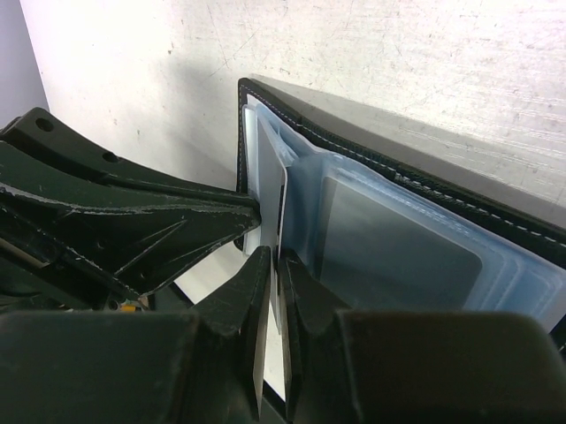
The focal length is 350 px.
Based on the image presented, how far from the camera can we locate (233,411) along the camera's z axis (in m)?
0.063

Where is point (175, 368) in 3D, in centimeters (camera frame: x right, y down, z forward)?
(-1.0, 1.4, 3.1)

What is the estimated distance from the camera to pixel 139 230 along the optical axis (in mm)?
170

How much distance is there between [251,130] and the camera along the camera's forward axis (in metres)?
0.167

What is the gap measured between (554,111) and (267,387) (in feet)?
0.834

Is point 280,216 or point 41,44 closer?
point 280,216

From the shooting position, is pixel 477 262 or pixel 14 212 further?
pixel 14 212

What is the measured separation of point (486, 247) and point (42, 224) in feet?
0.582

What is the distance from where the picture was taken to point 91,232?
16.5cm

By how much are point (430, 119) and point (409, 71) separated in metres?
0.017

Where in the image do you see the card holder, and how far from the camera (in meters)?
(389,162), 0.121 meters

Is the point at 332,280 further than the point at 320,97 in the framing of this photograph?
Yes

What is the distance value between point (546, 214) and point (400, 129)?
50 millimetres

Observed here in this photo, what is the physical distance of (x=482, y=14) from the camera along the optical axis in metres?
0.092

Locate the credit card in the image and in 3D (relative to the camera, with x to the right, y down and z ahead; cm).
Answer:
(283, 216), at (0.1, 0.3, 15.5)

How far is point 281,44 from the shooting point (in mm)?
147

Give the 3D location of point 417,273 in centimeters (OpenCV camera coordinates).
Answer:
(5.0, 2.3, 12.6)

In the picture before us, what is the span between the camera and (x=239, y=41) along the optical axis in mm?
166

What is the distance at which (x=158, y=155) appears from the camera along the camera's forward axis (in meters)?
0.278
